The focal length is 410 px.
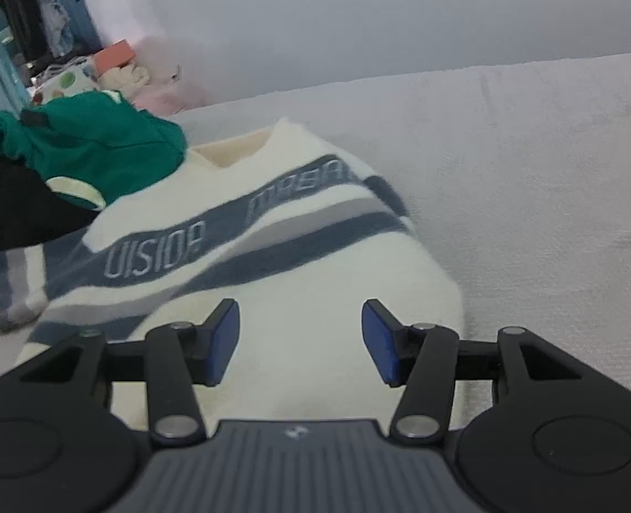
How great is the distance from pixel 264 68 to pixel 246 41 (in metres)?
0.158

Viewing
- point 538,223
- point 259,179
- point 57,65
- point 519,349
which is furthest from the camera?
point 57,65

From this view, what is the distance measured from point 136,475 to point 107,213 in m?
0.579

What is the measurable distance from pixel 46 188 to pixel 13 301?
0.638 feet

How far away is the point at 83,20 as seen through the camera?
68.05 inches

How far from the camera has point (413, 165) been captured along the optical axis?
1.539 ft

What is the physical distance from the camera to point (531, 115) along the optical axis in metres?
0.463

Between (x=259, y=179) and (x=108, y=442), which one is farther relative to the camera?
(x=259, y=179)

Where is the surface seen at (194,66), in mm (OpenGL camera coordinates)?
(-615, 963, -1850)

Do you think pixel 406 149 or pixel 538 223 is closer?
pixel 538 223

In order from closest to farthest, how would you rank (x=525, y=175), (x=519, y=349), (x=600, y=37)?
(x=519, y=349) → (x=525, y=175) → (x=600, y=37)

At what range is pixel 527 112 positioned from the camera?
1.555ft

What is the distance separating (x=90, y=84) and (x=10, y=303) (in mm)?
1458

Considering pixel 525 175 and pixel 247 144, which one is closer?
pixel 525 175

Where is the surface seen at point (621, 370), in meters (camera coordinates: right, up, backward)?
(0.196, -0.080, -0.200)

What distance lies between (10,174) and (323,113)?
0.552 m

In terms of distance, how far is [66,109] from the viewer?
57.5 centimetres

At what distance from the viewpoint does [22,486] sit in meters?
0.038

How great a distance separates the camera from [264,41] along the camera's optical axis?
166.8 centimetres

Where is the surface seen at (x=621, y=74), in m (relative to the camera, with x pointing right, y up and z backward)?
(0.492, 0.265, -0.458)

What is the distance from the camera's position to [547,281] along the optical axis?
27.4 centimetres

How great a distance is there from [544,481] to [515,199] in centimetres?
36.1

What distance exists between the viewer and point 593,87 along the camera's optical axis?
1.505 feet
